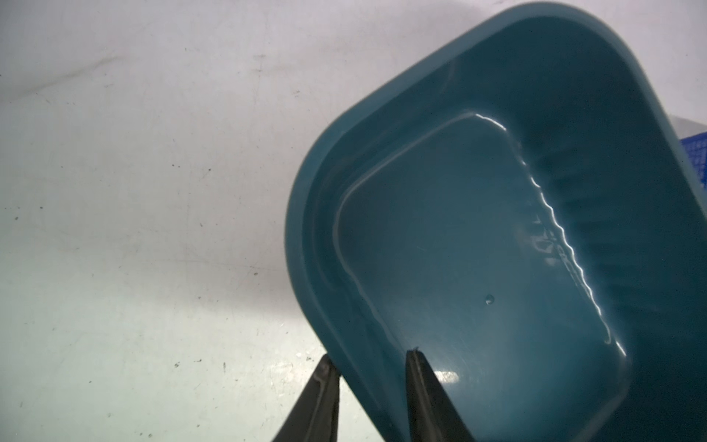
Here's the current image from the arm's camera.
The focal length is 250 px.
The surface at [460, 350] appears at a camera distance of 15.1 cm.
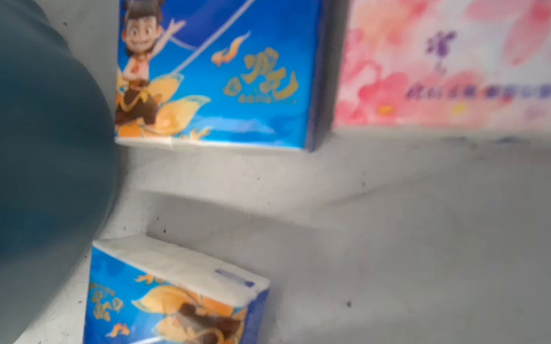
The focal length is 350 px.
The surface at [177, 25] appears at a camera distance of 8.5 cm.
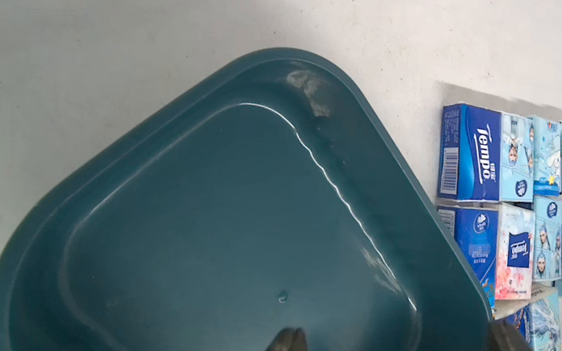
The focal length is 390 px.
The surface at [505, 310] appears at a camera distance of 31.9 cm.
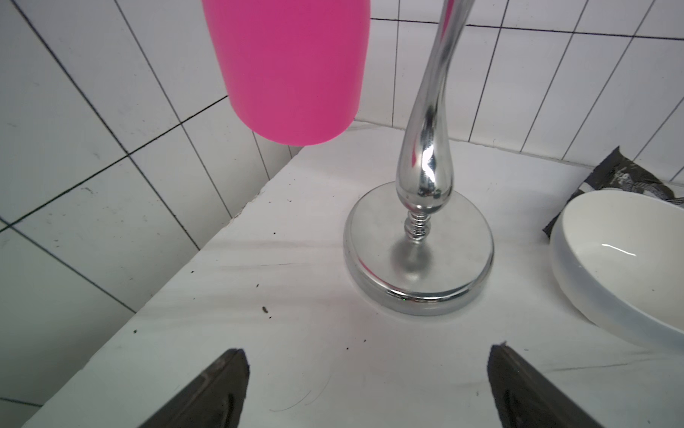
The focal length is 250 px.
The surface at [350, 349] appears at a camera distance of 19.8 cm.
